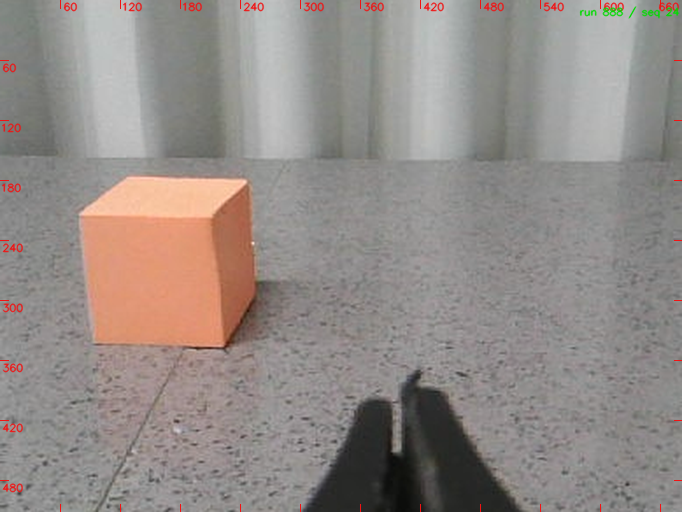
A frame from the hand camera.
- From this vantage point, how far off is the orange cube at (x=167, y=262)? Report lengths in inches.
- The depth is 15.1 inches.
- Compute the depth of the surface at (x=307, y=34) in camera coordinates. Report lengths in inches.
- It's roughly 26.5 inches from the lens.
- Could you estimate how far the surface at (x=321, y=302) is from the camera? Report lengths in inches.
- The surface at (x=321, y=302) sits about 17.3 inches away.
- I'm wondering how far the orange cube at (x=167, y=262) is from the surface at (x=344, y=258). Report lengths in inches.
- The distance is about 5.4 inches.
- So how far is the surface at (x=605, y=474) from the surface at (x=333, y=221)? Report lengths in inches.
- Just about 11.5 inches.
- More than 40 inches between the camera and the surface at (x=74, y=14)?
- no
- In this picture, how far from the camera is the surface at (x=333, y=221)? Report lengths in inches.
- Around 21.9 inches.
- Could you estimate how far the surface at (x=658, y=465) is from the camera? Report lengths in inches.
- Somewhere near 11.9 inches.
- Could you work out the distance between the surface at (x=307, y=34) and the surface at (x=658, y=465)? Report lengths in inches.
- 18.4 inches or so.
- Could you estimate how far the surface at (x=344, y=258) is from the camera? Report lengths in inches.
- 19.5 inches from the camera.
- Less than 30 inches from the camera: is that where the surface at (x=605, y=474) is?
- yes
